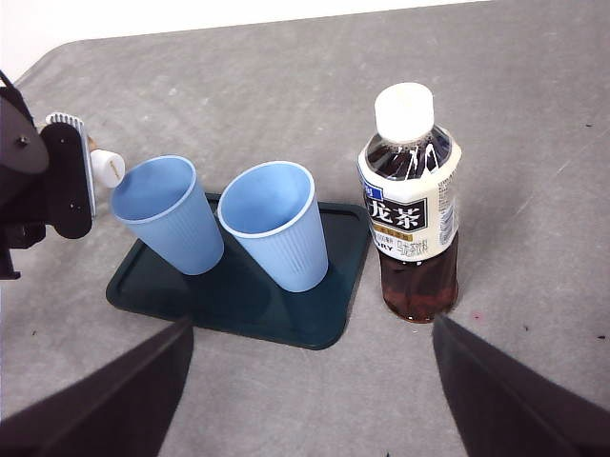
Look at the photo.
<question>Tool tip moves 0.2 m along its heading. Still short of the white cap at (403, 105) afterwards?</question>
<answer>nope</answer>
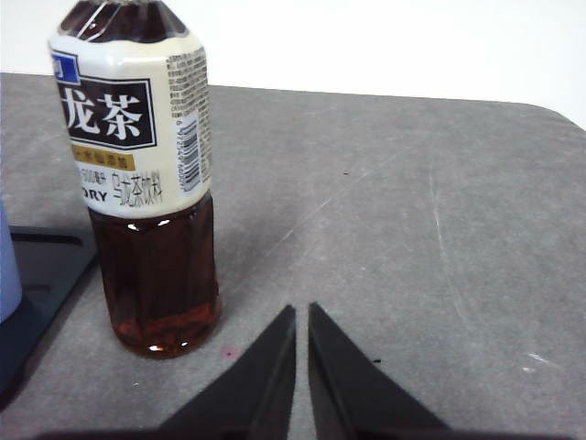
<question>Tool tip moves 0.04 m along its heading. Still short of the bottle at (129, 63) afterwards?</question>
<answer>yep</answer>
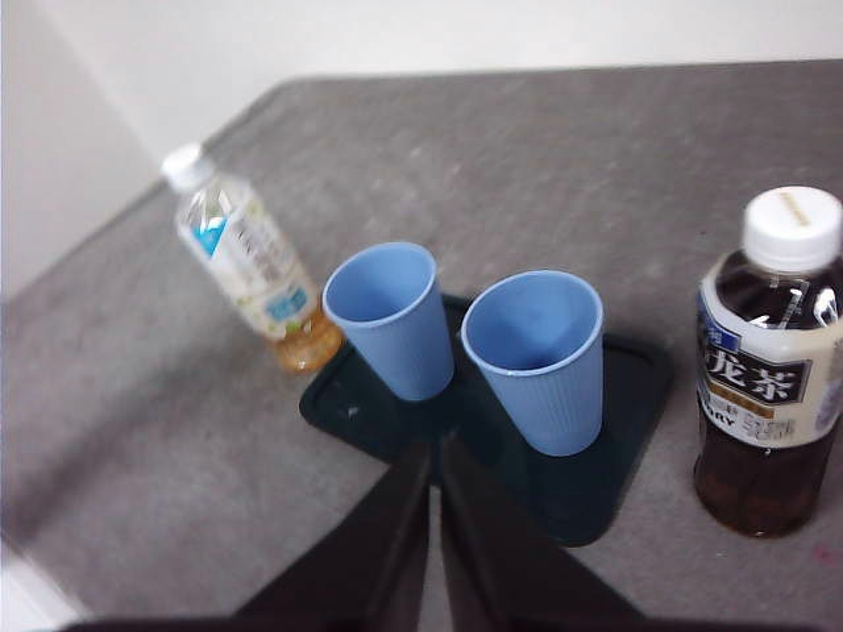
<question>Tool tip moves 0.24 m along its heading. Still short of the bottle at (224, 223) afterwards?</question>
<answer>yep</answer>
